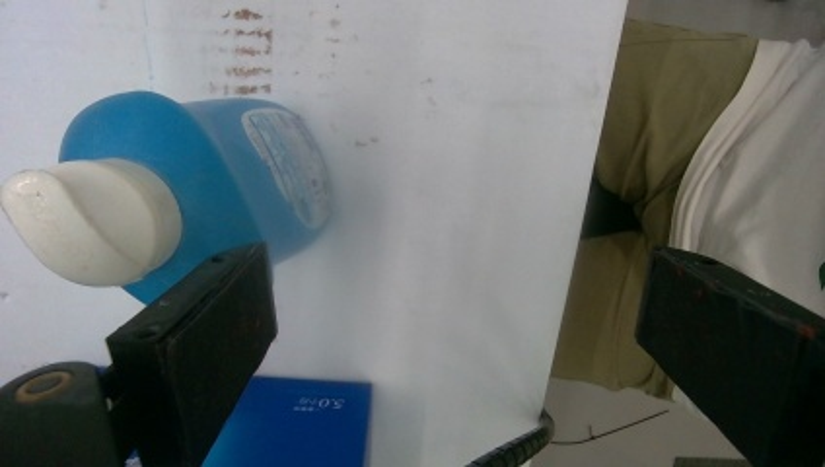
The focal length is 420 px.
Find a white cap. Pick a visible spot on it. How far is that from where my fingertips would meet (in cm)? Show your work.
Where the fingertips would meet: at (448, 262), depth ≈ 11.4 cm
White cap: at (92, 222), depth ≈ 9.5 cm
Ahead = object depth − fingertip depth = 9.5 − 11.4 = -1.9 cm
Right of the fingertips ≈ -8.2 cm
Down from the fingertips ≈ -1.0 cm
Distance = √(ahead² + right² + down²) = √((-1.9)² + (-8.2)² + (-1.0)²) = 8.5 cm
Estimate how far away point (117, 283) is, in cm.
10.7
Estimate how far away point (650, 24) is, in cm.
38.4
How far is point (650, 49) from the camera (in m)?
0.37
